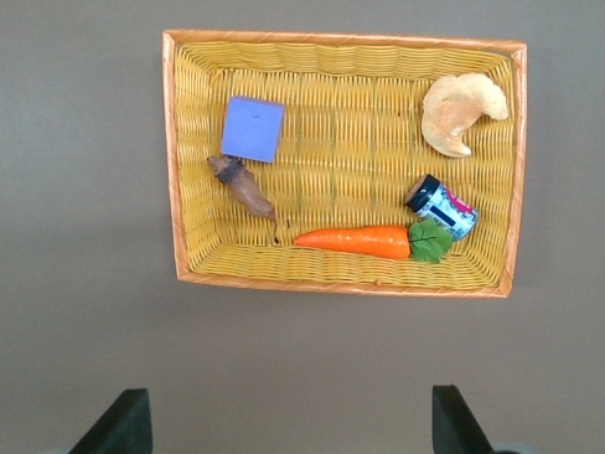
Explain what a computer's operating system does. It manages the computer's hardware and lets other programs run.
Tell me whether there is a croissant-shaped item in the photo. Yes, a croissant-shaped item is there.
Give the depth of the surface at (39,323) relative to the camera. Report lengths in millimetres. Number only. 673
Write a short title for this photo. Assorted items in a basket
how far away is the yellow tray at pixel (170,156) from the surface at (105,396)
Report lengths in millimetres. Number only. 372
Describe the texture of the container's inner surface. Woven wicker
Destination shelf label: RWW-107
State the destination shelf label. RWW-107
